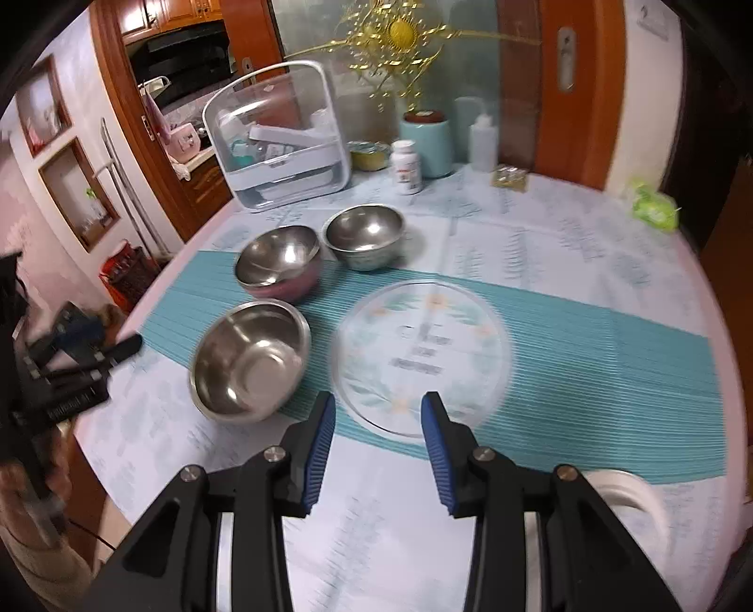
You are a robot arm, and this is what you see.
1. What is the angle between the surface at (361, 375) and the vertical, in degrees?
89
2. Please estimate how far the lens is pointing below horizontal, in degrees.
50
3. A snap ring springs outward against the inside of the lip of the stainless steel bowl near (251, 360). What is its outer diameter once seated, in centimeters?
14
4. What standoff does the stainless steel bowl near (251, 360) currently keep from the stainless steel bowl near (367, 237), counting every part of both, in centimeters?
8
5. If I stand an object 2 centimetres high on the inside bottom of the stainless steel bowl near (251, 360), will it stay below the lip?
yes
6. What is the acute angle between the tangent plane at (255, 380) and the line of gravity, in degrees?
86
